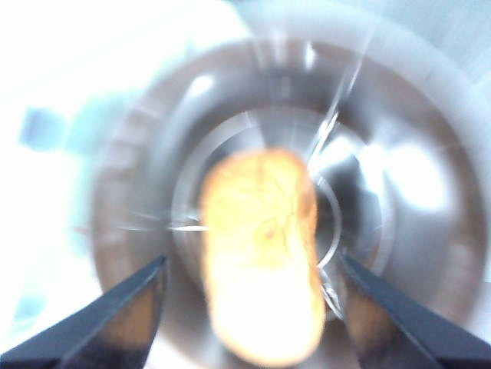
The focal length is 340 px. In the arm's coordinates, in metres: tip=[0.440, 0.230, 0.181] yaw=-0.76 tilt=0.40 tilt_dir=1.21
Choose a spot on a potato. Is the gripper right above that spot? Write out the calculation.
Potato: at (262, 254)
Going straight down, the gripper lands at: (258, 260)
Offset right in the image ≈ 0.002 m
Offset up in the image ≈ 0.002 m
Image right, in the arm's axes = (cos(yaw), sin(yaw)) = (cos(-0.76), sin(-0.76)) = (0.725, -0.689)
Image up, in the arm's axes = (-sin(yaw), cos(yaw)) = (0.689, 0.725)
Move = offset right × image right + offset up × image up = 0.002 × (0.725, -0.689) + 0.002 × (0.689, 0.725) = (0.003, 0.000) m
Target = tip + move = (0.440, 0.230) + (0.003, 0.000) = (0.443, 0.230) m
Length of the move = √(0.003² + 0.000²) = 0.003 m
Lined up (within 0.02 m)? 0.003 < 0.02, so yes
